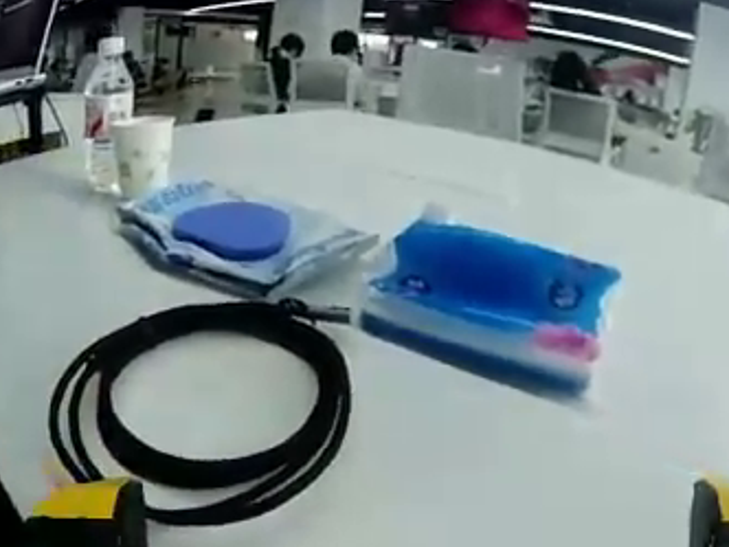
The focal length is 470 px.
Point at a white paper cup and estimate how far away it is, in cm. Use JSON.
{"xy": [143, 135], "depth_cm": 39.6}
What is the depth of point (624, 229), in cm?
54.1
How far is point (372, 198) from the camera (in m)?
0.514
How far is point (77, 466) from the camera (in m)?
0.140
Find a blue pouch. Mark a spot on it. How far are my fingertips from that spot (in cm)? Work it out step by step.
Where the fingertips would meet: pixel (450, 470), depth ≈ 12.8 cm
Blue pouch: pixel (506, 306), depth ≈ 25.4 cm
Ahead = object depth - fingertip depth = 25.4 - 12.8 = 12.6 cm
Right of the fingertips ≈ 4.1 cm
Down from the fingertips ≈ -4.1 cm
Straight-line distance = sqrt(ahead^2 + right^2 + down^2) = sqrt(12.6^2 + 4.1^2 + (-4.1)^2) = 13.9 cm
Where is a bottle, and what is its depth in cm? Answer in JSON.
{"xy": [110, 84], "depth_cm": 40.4}
